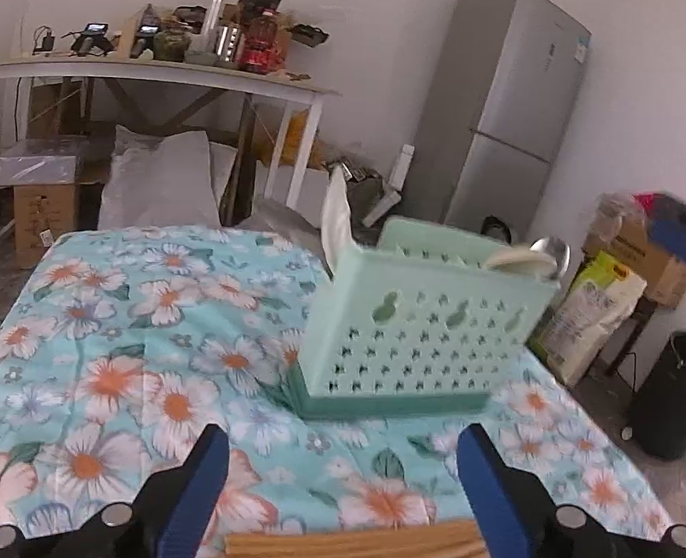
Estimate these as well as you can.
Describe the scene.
A pale green perforated holder with a spoon and other utensils stands on a table covered in a flowery cloth, with the gripper's dark fingers at the bottom edge. Behind it are a cluttered white table and a tall fridge. Boxes, bags and a black bin sit around the room.
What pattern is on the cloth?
Large flowers and leaves
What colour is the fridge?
Silvery grey
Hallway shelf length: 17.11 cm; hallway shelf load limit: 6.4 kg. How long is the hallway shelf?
The hallway shelf is 17.11 cm long.
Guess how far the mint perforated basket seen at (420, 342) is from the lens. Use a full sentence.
Seen from the camera, the mint perforated basket seen at (420, 342) lies at a depth of 284 mm.
